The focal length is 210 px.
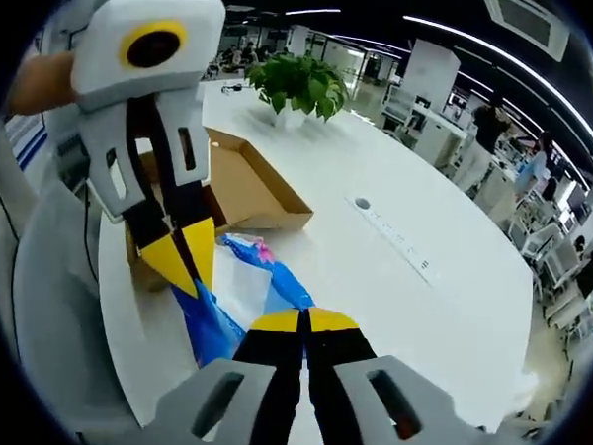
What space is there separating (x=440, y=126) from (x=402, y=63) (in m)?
3.502

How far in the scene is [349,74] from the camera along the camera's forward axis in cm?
490.6

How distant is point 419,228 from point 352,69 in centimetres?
636.8

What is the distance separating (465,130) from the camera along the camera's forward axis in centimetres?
325.3

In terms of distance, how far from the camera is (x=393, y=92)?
8.315ft

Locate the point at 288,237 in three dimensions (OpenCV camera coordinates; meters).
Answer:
(-0.016, 0.028, 0.385)

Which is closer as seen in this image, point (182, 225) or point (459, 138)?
point (182, 225)

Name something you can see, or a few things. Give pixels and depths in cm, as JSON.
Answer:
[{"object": "open cardboard shoe box", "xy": [246, 186], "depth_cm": 39.6}]

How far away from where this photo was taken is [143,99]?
7.9cm

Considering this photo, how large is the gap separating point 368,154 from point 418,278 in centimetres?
49.2

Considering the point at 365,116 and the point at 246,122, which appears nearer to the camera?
the point at 246,122

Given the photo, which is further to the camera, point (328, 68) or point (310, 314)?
point (328, 68)

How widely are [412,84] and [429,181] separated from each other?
527.2cm

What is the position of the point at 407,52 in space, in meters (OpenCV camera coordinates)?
(2.938, -4.545, 3.576)

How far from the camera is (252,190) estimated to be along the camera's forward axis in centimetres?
39.9

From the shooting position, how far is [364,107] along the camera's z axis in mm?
4232

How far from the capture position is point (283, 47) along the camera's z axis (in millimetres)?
4650

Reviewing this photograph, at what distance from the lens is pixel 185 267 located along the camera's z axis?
106 millimetres
